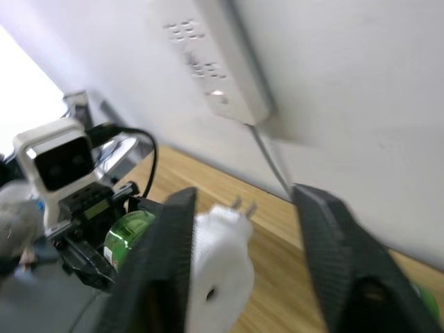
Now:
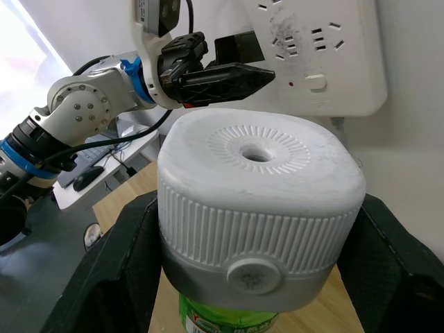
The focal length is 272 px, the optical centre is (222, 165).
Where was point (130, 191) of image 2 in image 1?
hidden
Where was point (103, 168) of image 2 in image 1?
hidden
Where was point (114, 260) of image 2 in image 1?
on the gripper
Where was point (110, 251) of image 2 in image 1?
on the gripper
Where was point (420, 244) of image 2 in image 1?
on the gripper
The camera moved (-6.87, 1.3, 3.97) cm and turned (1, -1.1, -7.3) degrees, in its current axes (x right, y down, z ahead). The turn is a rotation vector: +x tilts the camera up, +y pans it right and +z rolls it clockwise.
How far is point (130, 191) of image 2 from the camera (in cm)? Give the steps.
Match in image 1: hidden, so can't triangulate
Depth by eye ≈ 64.4 cm
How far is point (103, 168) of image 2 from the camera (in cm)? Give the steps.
Match in image 1: hidden, so can't triangulate
Depth by eye ≈ 108.2 cm
